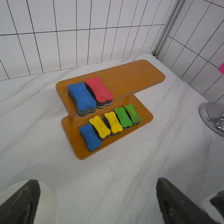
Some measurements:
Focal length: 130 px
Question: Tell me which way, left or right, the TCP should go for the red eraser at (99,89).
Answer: Going by the photo, right.

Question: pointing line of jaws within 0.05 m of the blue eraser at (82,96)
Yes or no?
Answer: Yes

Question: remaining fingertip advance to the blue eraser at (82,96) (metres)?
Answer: 0.165 m from the fingertips.

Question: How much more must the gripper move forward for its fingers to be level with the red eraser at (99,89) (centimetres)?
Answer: Roughly 18.7 cm.

